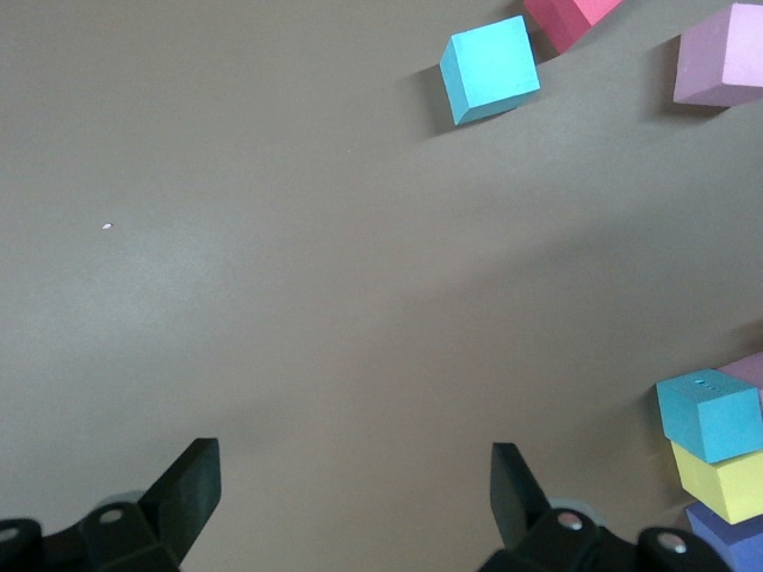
To aim at the light blue block at (489, 70), where should the TCP go, across and up or down?
Options: right by 9 centimeters and down by 22 centimeters | right by 9 centimeters and up by 22 centimeters | left by 9 centimeters and down by 22 centimeters | left by 9 centimeters and up by 22 centimeters
-> right by 9 centimeters and up by 22 centimeters
Tell me whether the yellow block at (730, 485) is left or right of the end effector.
Options: right | left
-> right
wrist camera: gripper needs up or down to point at the yellow block at (730, 485)?
Options: up | down
-> down
i need the depth for the yellow block at (730, 485)
Options: 93 centimeters | 9 centimeters | 42 centimeters | 19 centimeters
-> 42 centimeters
Along the approach axis only, how far from the fingertips to the light blue block at (489, 70)?
Options: 23 centimeters | 69 centimeters | 40 centimeters
-> 23 centimeters
